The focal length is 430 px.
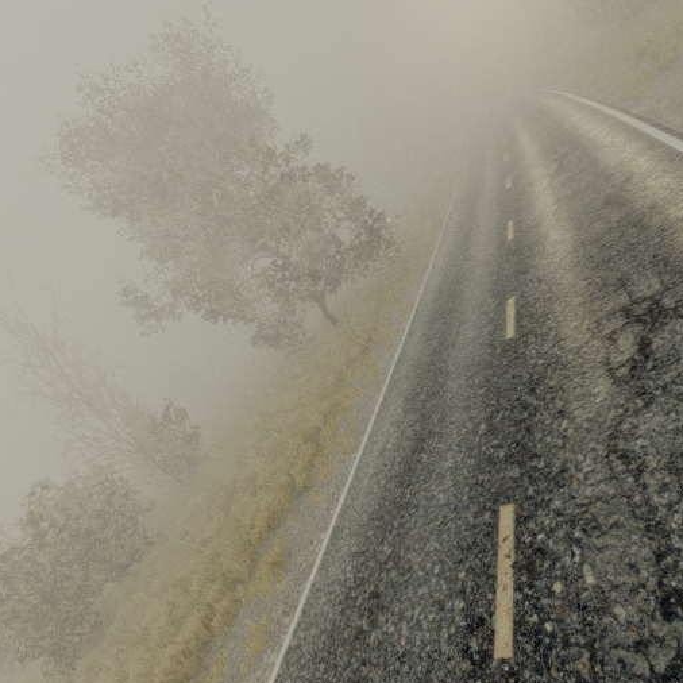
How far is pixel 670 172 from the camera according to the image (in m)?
7.78

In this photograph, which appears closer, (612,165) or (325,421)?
(612,165)

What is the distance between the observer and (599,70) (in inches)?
836

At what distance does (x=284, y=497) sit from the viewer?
9789 mm

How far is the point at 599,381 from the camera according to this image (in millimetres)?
5053

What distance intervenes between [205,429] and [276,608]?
2555 cm

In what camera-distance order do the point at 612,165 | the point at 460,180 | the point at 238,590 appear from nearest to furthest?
the point at 238,590 → the point at 612,165 → the point at 460,180

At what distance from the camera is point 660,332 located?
16.2 ft

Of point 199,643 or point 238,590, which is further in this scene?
point 238,590

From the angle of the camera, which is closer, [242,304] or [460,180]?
[242,304]

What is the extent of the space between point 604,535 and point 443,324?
716 cm

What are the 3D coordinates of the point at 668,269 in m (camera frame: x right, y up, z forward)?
(4.32, 0.95, 5.71)

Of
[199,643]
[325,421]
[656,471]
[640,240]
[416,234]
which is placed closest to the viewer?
[656,471]

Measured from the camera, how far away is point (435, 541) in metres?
5.11

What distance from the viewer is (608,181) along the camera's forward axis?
949 cm

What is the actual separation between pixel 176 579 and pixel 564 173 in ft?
49.8

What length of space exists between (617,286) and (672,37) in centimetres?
1535

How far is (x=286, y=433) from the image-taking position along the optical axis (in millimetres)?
13582

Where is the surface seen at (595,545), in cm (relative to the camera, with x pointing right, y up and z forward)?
(215, -173, 363)

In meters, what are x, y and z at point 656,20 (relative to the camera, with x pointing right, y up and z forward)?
(13.17, 13.40, 18.15)

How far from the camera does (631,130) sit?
36.2ft

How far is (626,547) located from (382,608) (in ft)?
9.09
